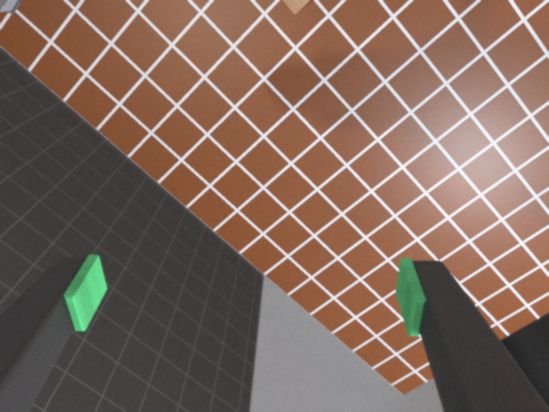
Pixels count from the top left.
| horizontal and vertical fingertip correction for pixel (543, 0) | right by 144 millimeters, then up by 36 millimeters |
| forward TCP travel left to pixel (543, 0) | 193 millimeters |
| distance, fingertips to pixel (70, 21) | 228 millimeters |
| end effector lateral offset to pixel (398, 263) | right by 88 millimeters |
